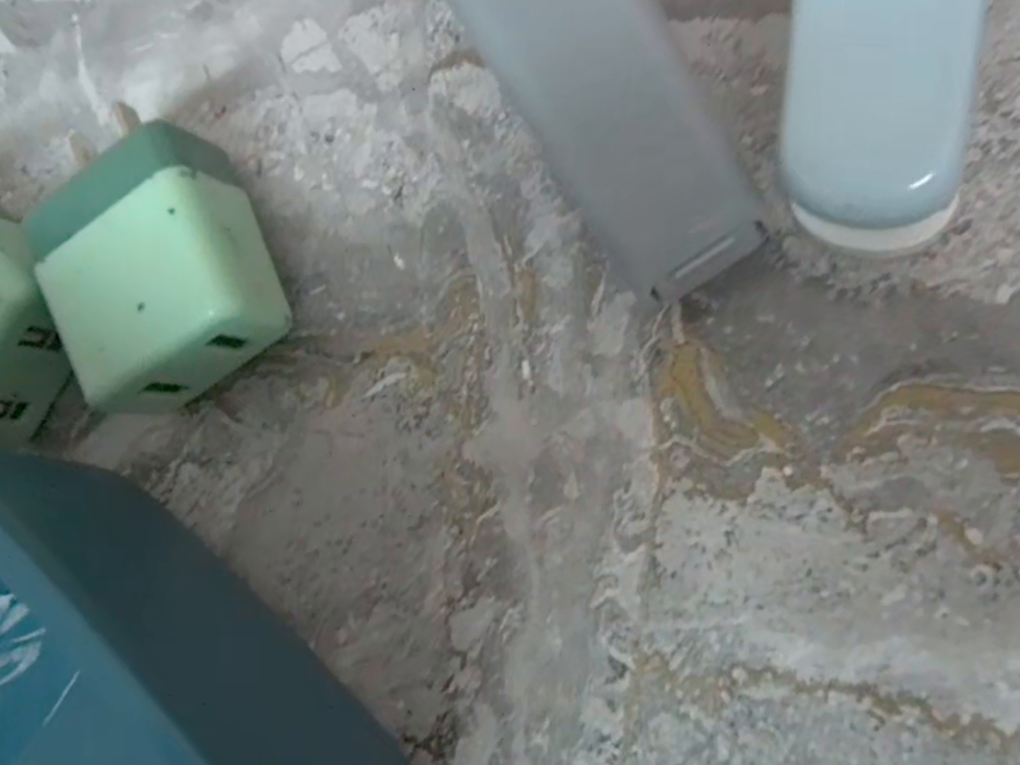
(1) Which side of centre, left or right, is the only one the mint green plug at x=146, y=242 is absent from?
Solution: right
(2) Where, right or left, would the mint green plug be in a top-bottom flipped copy of the picture?
Solution: left
